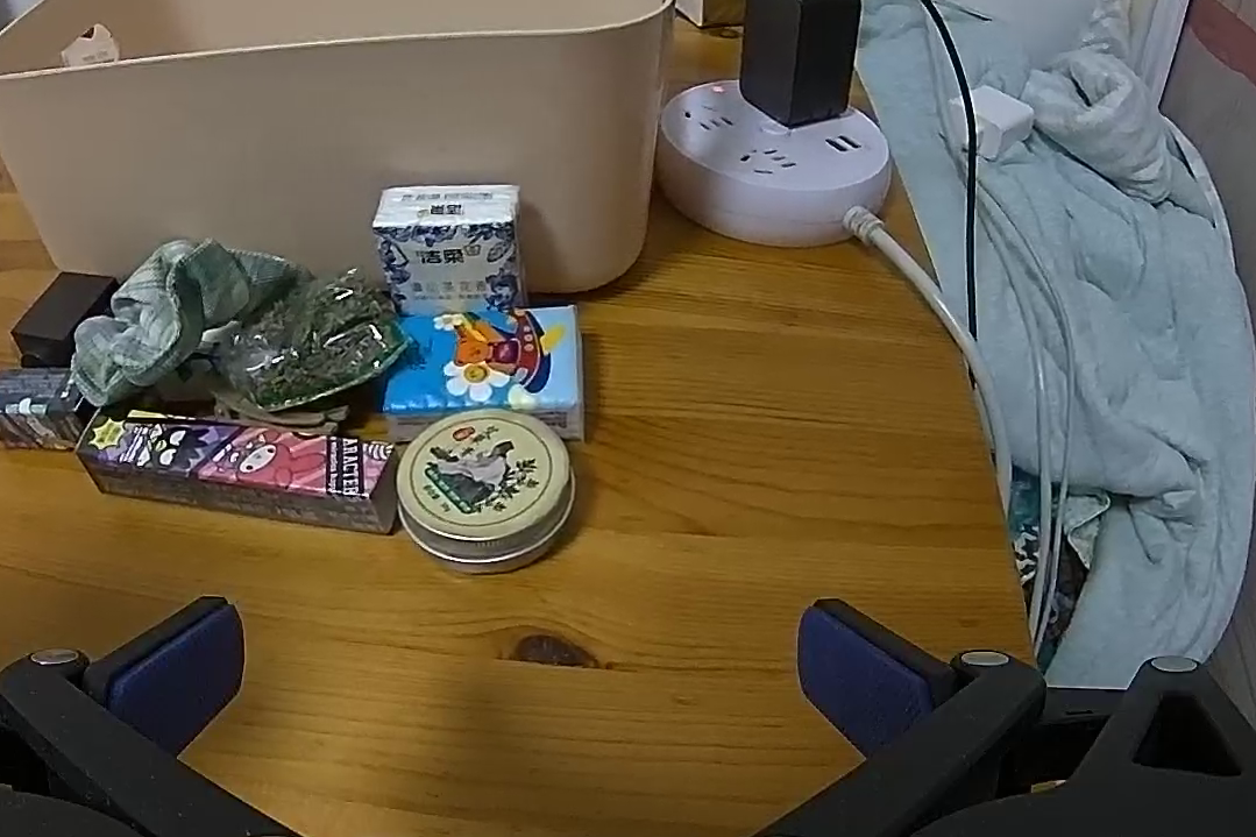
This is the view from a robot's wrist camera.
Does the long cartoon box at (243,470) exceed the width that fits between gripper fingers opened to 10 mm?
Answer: Yes.
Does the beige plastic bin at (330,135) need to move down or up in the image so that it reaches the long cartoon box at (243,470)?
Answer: Down.
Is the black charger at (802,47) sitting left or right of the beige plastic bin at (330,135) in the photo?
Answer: Right.
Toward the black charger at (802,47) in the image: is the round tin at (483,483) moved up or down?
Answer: Up.
